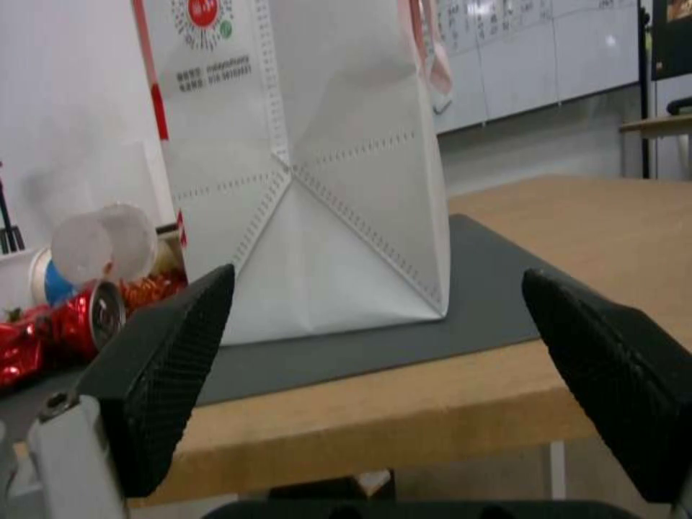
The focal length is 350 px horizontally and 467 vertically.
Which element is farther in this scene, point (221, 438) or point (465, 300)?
point (465, 300)

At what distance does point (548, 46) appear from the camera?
2.326 metres

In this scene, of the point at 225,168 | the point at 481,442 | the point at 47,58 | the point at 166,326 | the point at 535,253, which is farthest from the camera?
the point at 47,58

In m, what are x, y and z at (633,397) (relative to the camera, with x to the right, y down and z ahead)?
(0.063, 0.022, 0.075)

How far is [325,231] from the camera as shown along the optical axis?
0.802 feet

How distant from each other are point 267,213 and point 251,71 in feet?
0.242

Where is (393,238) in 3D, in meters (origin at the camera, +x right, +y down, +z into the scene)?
(0.032, -0.011, 0.228)

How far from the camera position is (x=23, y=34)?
32.47 inches

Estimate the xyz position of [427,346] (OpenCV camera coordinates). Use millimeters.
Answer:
(52, 40, 218)

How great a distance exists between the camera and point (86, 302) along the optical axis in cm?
31.3

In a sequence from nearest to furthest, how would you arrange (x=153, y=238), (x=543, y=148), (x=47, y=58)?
(x=153, y=238) → (x=47, y=58) → (x=543, y=148)

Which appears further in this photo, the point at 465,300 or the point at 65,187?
the point at 65,187

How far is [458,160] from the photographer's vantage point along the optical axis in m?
2.883

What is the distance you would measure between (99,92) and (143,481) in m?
0.996

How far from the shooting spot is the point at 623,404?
0.079 metres

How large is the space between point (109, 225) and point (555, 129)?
10.362ft

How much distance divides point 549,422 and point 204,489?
0.167 metres

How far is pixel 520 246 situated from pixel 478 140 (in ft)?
9.012

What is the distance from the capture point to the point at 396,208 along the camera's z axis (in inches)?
8.82

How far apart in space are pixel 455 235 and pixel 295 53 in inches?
11.71

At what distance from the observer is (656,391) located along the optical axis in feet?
0.231

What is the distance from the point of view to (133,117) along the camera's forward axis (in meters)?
0.834

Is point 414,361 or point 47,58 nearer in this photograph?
point 414,361
